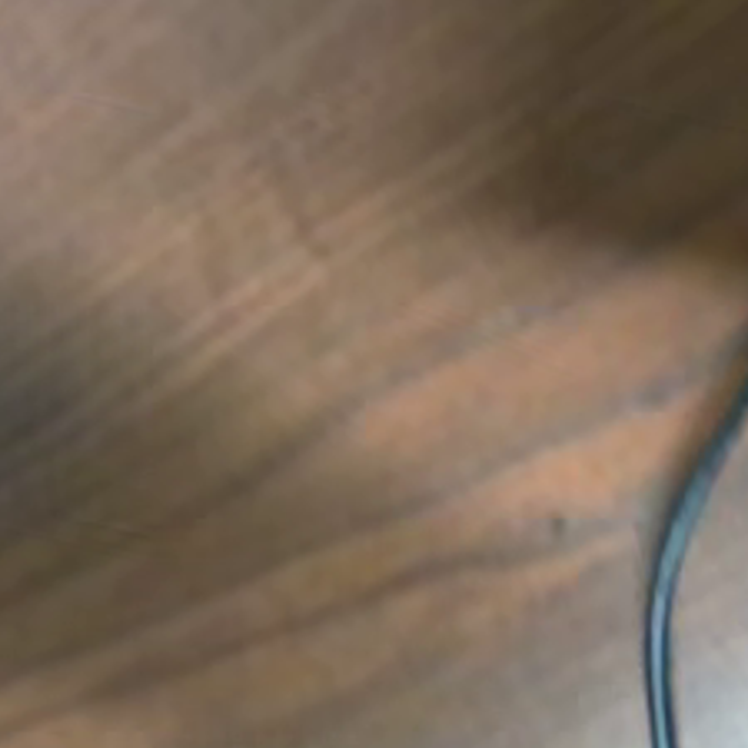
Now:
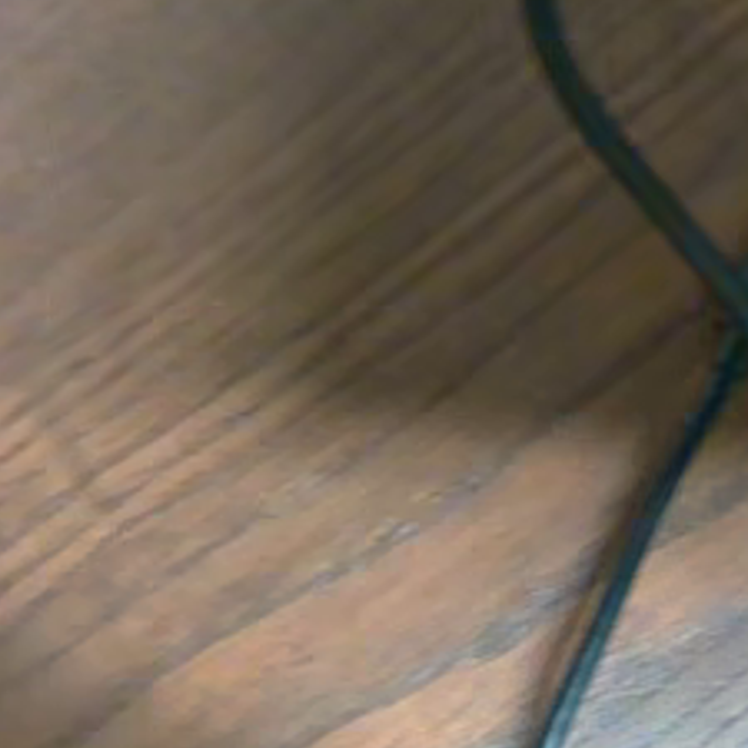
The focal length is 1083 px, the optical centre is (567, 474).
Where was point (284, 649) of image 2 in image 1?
[468, 392]
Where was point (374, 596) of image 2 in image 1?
[552, 349]
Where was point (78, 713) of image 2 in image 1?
[286, 436]
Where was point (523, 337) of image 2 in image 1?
[711, 115]
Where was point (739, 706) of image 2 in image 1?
out of view
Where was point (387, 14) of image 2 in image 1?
out of view
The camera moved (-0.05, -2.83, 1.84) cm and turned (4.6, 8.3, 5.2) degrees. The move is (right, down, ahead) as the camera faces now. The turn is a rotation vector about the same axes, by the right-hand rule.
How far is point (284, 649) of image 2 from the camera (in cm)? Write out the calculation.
In image 1: (468, 392)
Lens distortion: small
With the camera's turn undone = (468, 392) rotated by (-4.6, -8.3, -5.2) degrees = (304, 495)
Parallax in y = 495 - 649 = -154 px
Pixels from centre = 495 - 474 = 21 px
Depth = (focal length * move down - pixels from centre * move ahead) / parallax = (1083 * (-2.83) - 21 * 1.84) / (-154) = (-3064.89 - 38.64) / (-154) = -3103.53 / (-154) = 20.2 cm
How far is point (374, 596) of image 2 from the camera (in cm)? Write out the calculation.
In image 1: (552, 349)
Lens distortion: small
With the camera's turn undone = (552, 349) rotated by (-4.6, -8.3, -5.2) degrees = (387, 444)
Parallax in y = 444 - 596 = -152 px
Pixels from centre = 444 - 474 = -30 px
Depth = (focal length * move down - pixels from centre * move ahead) / parallax = (1083 * (-2.83) - (-30) * 1.84) / (-152) = (-3064.89 - (-55.2)) / (-152) = -3009.69 / (-152) = 19.8 cm
